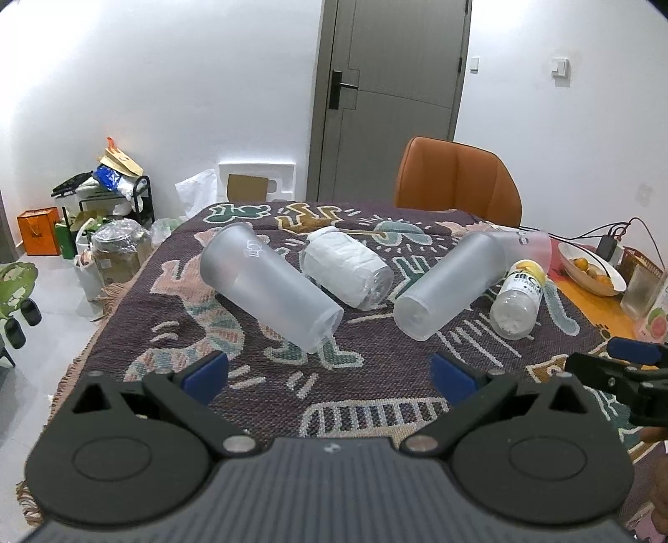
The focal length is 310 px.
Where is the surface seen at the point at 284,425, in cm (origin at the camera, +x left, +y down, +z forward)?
(3.7, 11.8, 23.1)

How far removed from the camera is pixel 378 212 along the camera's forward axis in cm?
63.8

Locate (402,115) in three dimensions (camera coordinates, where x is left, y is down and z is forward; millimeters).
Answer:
(-423, -970, 1621)

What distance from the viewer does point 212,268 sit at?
30.9 centimetres

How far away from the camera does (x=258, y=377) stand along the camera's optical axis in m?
0.267

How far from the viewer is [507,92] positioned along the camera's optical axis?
3.714 ft

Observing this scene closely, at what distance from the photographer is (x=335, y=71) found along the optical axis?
1441 mm

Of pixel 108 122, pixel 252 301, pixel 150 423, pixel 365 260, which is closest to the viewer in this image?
pixel 150 423

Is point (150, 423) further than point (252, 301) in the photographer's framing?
No

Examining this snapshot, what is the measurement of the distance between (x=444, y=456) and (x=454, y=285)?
0.311 metres

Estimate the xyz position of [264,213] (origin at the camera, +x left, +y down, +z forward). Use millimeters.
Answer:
(127, -127, 582)

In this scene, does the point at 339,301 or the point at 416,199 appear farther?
the point at 416,199

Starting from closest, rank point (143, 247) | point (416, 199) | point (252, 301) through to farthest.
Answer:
point (252, 301)
point (416, 199)
point (143, 247)

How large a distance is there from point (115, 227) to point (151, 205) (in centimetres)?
59.9

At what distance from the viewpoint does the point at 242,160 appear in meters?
1.659

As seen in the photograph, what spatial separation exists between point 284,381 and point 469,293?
24.2 cm

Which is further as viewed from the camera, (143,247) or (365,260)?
(143,247)

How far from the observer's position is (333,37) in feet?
4.340

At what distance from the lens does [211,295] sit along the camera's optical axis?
351mm

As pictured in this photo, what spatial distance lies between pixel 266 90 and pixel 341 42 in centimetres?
50.1

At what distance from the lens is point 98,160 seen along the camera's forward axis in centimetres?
144.1

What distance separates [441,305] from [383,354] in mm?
82

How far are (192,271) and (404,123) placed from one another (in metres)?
1.679
